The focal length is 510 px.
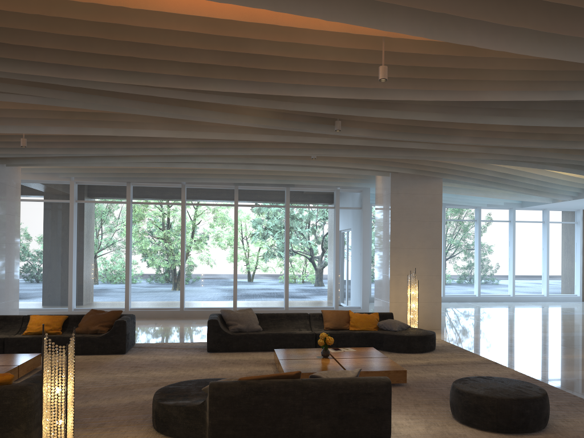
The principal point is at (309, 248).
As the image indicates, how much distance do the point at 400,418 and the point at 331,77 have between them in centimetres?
375

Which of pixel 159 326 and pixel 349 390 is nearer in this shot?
pixel 349 390

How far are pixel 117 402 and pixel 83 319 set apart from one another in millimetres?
3624

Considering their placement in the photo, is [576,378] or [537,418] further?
[576,378]

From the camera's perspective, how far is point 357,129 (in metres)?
7.51

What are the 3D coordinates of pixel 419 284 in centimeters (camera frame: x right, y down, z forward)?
(253, 83, 1165)

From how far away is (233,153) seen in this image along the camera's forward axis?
9139mm

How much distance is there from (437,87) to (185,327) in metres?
8.24

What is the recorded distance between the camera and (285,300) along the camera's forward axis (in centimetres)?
1363

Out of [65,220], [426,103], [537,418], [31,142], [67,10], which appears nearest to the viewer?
[67,10]

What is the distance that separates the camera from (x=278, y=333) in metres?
8.86

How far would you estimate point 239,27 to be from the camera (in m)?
4.91

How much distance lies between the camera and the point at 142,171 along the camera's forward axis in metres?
12.4

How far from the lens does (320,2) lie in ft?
12.4

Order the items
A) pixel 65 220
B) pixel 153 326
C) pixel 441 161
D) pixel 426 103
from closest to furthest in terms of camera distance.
pixel 426 103
pixel 441 161
pixel 153 326
pixel 65 220

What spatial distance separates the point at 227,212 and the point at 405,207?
16.0 feet

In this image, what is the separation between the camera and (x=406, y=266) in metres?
11.6

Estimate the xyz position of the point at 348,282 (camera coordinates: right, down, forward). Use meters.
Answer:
(1.10, 0.94, 14.13)

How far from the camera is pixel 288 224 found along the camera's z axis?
44.8ft

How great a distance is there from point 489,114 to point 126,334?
21.5ft

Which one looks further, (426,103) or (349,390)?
(426,103)

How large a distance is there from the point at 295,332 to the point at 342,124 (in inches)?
147

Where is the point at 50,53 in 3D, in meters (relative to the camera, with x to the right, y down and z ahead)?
(-2.54, -1.91, 4.96)
